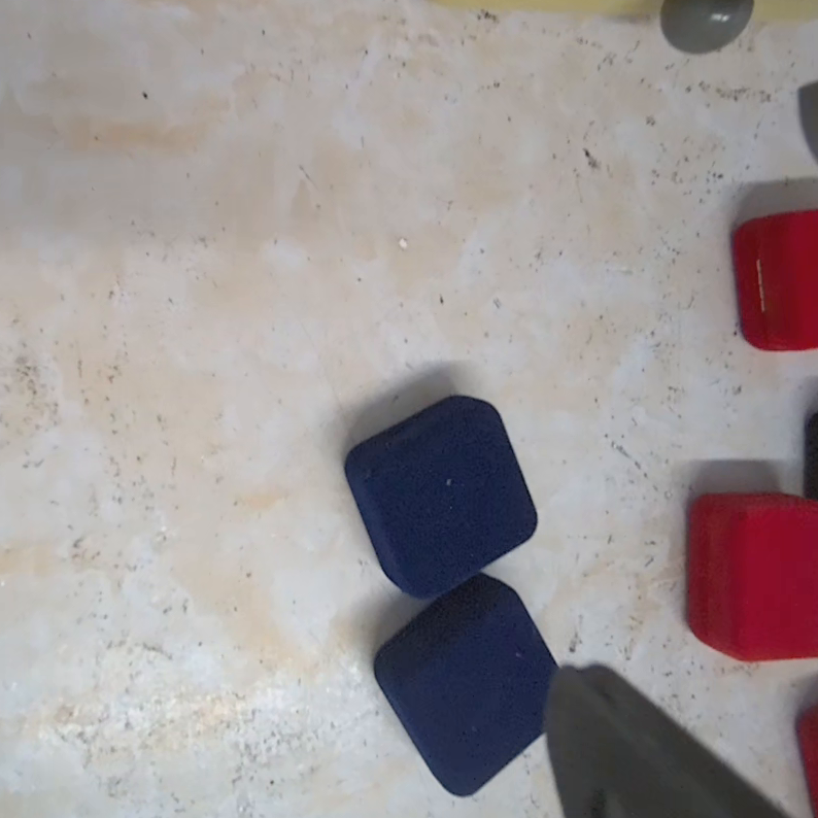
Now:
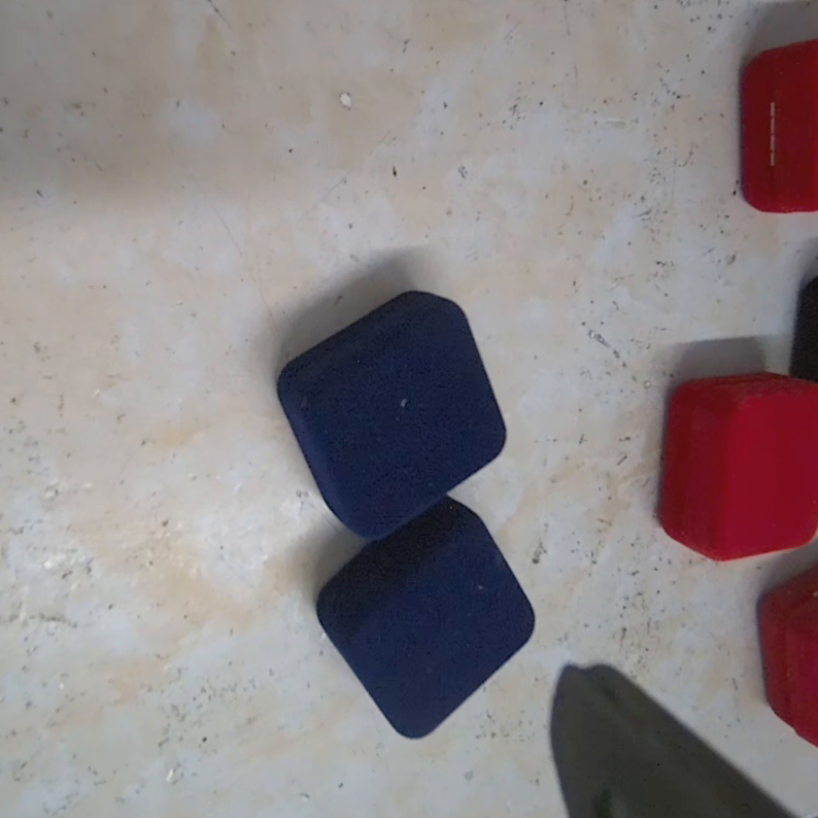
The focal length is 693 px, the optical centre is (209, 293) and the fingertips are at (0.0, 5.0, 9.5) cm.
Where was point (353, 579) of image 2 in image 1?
[406, 640]
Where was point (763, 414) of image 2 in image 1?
[772, 525]
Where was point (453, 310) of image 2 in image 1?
[491, 411]
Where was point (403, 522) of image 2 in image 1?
[449, 588]
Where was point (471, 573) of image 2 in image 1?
[509, 641]
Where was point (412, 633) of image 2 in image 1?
[457, 690]
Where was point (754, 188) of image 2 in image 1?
[751, 329]
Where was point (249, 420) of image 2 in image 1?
[321, 493]
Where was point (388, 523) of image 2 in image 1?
[435, 586]
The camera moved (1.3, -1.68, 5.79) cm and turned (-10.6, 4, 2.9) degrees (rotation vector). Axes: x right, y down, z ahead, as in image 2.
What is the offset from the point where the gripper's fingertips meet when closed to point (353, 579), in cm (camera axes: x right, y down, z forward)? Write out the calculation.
In image 1: (406, 640)
Lens distortion: small
Corrected for the turn = (406, 640) rotated by (10.6, -4, -2.9) degrees = (356, 479)
Disparity in y = 479 - 579 = -100 px
Pixels from centre = 479 - 293 = 186 px
Depth = (focal length * move down - pixels from centre * move ahead) / disparity = (693 * (-1.68) - 186 * 5.79) / (-100) = (-1164.24 - 1076.94) / (-100) = -2241.18 / (-100) = 22.4 cm
Right of the camera ~ 4.6 cm
Down from the camera ~ 8.6 cm
From the fingertips = (right, down, depth) - fingertips = (4.6, 8.6, 22.4) - (0.0, 5.0, 9.5) = (4.6, 3.6, 12.9) cm
Between the fingers? no
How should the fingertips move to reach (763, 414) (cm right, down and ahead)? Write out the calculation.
In image 1: (772, 525)
Lens distortion: small
Corrected for the turn = (772, 525) rotated by (10.6, -4, -2.9) degrees = (684, 357)
Disparity in x = 684 - 763 = -79 px
Pixels from centre = 684 - 209 = 475 px
Depth = (focal length * move right - pixels from centre * move ahead) / disparity = (693 * 1.3 - 475 * 5.79) / (-79) = (900.9 - 2750.25) / (-79) = -1849.35 / (-79) = 23.4 cm
Right of the camera ~ 18.7 cm
Down from the camera ~ 3.8 cm
From the fingertips = (right, down, depth) - fingertips = (18.7, 3.8, 23.4) - (0.0, 5.0, 9.5) = (18.7, -1.2, 13.9) cm
Between the fingers? no
